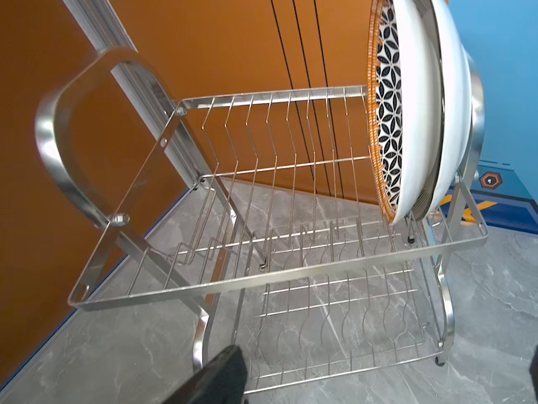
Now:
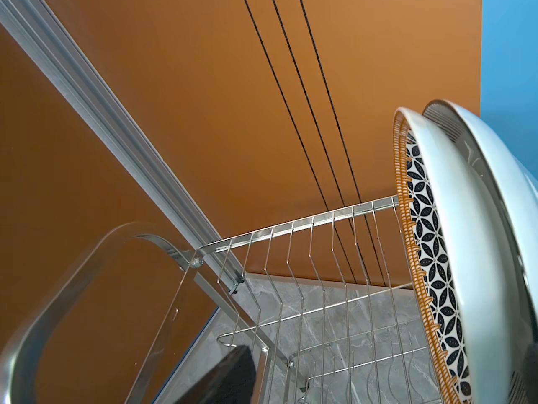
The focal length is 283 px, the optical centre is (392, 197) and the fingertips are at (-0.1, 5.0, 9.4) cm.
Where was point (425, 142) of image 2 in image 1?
[398, 0]
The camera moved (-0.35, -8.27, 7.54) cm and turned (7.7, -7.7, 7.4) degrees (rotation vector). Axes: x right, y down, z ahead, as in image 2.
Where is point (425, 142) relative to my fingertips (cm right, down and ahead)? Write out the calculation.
Match in image 1: (398, 0)
Lens distortion: small, but non-square pixels can throw off triangulation
Depth by eye ≈ 12.9 cm
Right of the camera = (x - centre x) * depth / focal length = (425 - 392) * 12.9 / 283 = 1.5 cm
Down from the camera = (y - centre y) * depth / focal length = (142 - 197) * 12.9 / 283 = -2.5 cm
From the fingertips = (right, down, depth) - fingertips = (1.5, -2.5, 12.9) - (-0.1, 5.0, 9.4) = (1.6, -7.5, 3.5) cm
Is that point where the fingertips would close? no
